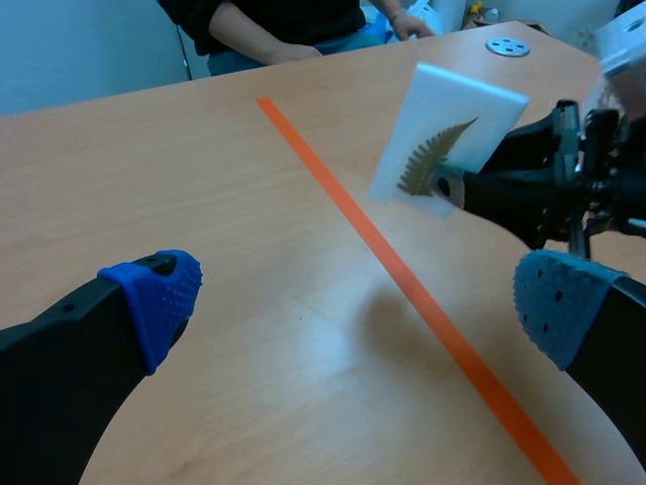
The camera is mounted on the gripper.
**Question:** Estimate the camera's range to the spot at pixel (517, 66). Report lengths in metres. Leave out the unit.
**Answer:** 0.613

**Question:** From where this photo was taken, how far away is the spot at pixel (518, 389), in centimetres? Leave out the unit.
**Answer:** 28.6

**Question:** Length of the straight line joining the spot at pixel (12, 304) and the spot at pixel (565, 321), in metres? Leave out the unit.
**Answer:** 0.386

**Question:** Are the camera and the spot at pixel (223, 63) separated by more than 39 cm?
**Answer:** Yes

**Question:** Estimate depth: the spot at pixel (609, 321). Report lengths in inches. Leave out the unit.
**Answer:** 3.2

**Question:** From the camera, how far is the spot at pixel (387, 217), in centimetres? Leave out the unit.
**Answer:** 39.4

